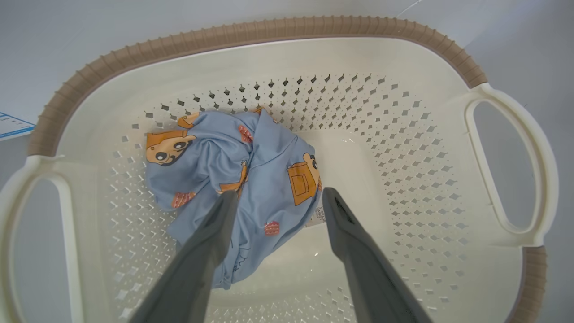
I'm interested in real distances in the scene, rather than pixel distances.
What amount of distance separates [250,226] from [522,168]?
390 mm

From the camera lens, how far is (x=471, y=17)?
208 millimetres

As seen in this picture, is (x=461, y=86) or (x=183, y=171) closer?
(x=461, y=86)

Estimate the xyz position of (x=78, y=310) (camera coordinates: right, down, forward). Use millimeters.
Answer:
(-116, 87, 116)

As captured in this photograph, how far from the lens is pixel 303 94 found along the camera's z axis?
0.618 ft

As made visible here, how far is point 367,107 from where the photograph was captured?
0.20 metres

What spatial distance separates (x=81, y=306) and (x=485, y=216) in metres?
0.26

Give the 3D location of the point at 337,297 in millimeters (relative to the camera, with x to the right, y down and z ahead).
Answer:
(52, 144, 223)

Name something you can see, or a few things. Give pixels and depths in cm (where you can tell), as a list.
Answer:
- cream perforated basket (403, 58)
- unreadable sticker (318, 215)
- crumpled blue cartoon-print garment (233, 179): 18.5 cm

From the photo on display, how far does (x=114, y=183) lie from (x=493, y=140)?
451 millimetres

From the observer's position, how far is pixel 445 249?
174mm

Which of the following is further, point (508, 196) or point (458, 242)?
point (508, 196)

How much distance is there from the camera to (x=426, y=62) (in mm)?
145

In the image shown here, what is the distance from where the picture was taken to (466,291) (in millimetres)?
152

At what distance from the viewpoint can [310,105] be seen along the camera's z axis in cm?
20.3

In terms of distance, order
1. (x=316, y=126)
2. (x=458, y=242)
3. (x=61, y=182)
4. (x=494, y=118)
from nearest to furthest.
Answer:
(x=61, y=182), (x=458, y=242), (x=316, y=126), (x=494, y=118)

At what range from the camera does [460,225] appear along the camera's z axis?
162 millimetres

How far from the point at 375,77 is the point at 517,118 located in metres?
0.09
